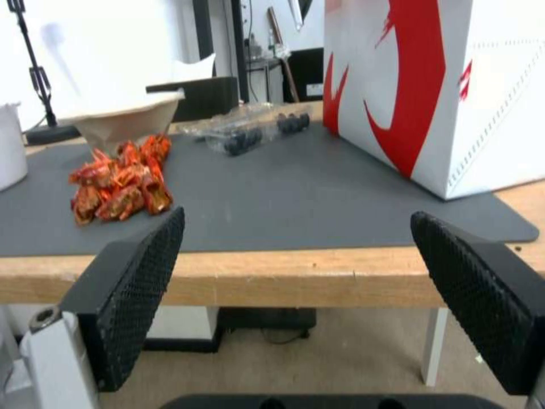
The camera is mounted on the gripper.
Is point [343, 145] at a shallower depth than point [304, 83]? (Y/N) Answer: Y.
Compare the depth of point [284, 56] and point [291, 321]. Which is farther? Answer: point [284, 56]
Of point [16, 217] and point [238, 46], which lies nearer to the camera? Answer: point [16, 217]
